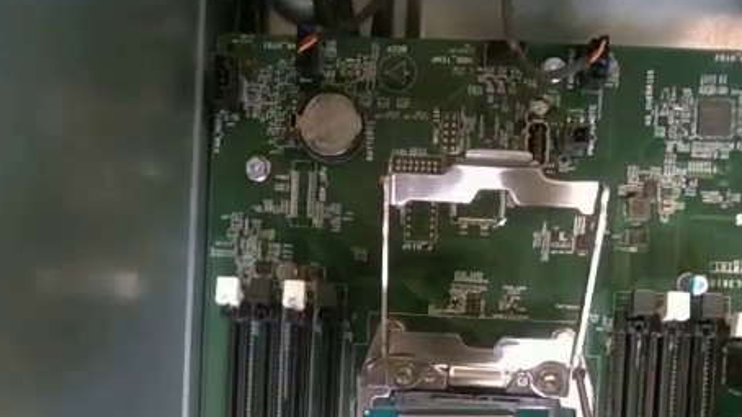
> narrower than 5 centimeters, the coin cell battery? Reply YES or NO.
YES.
> At what distance from the camera does the cpu cover appear? Answer in a sentence.
The z-distance from the camera to the cpu cover is 17.5 centimeters.
> depth from camera for the green motherboard
Answer in a sentence.
From where the picture was taken, the green motherboard is about 20.5 centimeters away.
> From the camera, how far is the coin cell battery? Answer in a sentence.
The z-distance from the camera to the coin cell battery is 20.4 centimeters.
> Between the cpu cover at (491, 182) and the coin cell battery at (329, 121), how far is it? Answer in a sentence.
Going straight from the coin cell battery to the cpu cover covers 6.0 centimeters.
